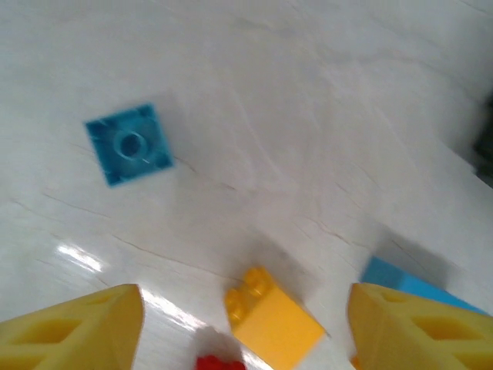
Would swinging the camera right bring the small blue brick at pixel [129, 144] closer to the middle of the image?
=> No
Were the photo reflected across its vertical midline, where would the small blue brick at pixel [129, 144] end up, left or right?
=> Right
